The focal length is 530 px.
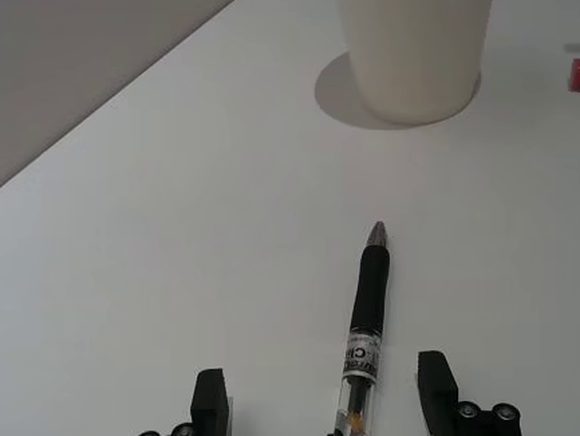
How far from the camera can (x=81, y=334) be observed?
221 mm

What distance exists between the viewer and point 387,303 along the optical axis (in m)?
0.20

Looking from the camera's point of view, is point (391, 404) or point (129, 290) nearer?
point (391, 404)

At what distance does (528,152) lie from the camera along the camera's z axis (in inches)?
9.72

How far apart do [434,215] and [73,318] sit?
162 millimetres

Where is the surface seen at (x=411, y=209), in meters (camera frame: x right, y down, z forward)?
(0.054, -0.004, 0.235)

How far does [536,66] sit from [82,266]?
0.26 meters

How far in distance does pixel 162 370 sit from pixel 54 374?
0.148ft

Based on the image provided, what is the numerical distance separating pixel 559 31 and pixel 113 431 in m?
0.32

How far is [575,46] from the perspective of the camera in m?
0.30

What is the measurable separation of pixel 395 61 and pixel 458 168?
59 millimetres

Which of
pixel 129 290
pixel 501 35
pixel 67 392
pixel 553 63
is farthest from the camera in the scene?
pixel 501 35

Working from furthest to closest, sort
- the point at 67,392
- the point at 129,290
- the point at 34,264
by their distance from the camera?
the point at 34,264
the point at 129,290
the point at 67,392

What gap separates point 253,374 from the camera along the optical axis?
0.20 m

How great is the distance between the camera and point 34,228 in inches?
10.61

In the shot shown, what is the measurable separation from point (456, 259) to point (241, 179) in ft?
0.37

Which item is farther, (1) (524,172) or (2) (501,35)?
(2) (501,35)

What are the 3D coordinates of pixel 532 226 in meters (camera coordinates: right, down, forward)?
(0.101, 0.003, 0.218)

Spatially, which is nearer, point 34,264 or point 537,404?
point 537,404

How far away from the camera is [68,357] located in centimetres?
21.4

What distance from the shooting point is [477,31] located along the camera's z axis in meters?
0.24

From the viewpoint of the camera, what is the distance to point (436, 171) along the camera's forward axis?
0.819ft

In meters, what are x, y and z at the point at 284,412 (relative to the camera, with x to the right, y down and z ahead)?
(-0.002, 0.067, 0.183)
